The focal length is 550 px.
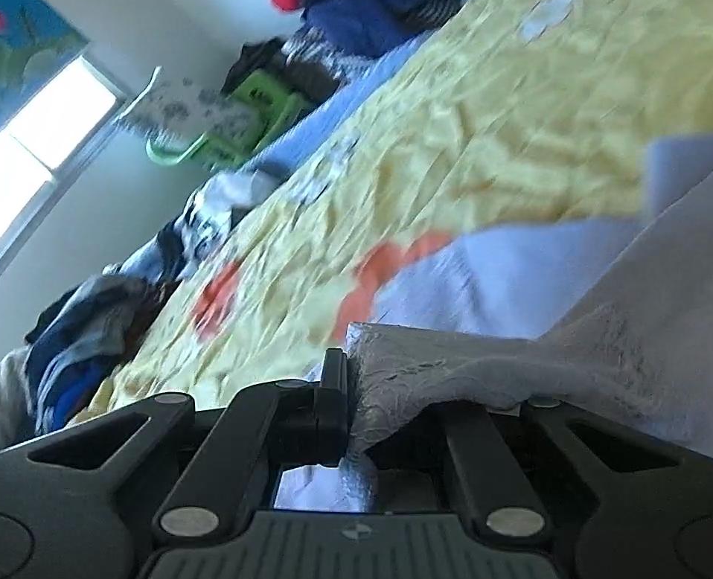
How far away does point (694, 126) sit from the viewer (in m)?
0.21

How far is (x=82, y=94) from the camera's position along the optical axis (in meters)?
2.22

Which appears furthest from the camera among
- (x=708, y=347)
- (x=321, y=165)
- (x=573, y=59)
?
(x=321, y=165)

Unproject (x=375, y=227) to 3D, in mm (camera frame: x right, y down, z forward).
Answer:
(14, -45, 404)

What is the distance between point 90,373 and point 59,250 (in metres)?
1.58

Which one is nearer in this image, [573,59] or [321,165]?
[573,59]

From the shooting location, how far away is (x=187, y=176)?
2.37 meters

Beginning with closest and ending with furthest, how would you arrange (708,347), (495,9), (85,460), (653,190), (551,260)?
1. (85,460)
2. (708,347)
3. (653,190)
4. (551,260)
5. (495,9)

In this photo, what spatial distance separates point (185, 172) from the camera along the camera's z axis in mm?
2369

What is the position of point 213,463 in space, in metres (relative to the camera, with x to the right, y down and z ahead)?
(-0.019, 0.024, 0.070)

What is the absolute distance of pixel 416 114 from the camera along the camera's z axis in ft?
1.59

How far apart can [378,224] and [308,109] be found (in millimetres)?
1965

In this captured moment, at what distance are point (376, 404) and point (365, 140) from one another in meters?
0.49

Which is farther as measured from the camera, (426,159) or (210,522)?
(426,159)

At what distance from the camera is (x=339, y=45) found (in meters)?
1.39

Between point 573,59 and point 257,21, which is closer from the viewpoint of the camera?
point 573,59

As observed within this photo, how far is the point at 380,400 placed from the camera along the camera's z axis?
0.10 meters

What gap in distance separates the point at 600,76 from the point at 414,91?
0.26 meters

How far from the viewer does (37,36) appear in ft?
6.74

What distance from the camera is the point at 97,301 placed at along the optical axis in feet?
2.56

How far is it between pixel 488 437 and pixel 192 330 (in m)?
0.56

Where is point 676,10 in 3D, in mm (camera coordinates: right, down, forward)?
(194, -162, 261)

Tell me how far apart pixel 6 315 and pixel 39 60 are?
1153mm
